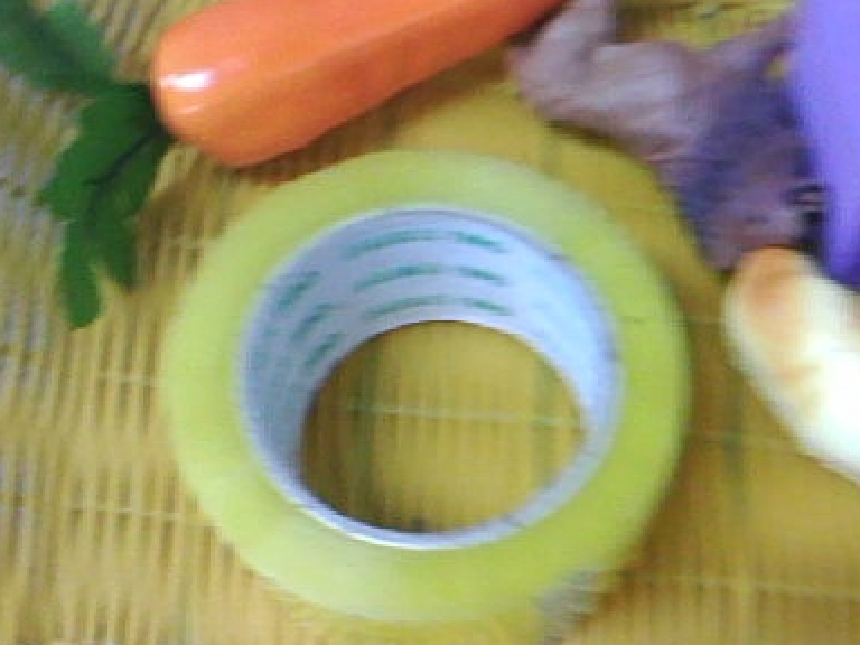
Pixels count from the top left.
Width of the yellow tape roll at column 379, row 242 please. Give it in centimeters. 12
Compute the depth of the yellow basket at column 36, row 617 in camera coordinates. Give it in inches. 10
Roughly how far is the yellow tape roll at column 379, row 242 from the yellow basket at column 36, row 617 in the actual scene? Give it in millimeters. 121
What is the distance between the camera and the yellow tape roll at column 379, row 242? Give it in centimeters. 26
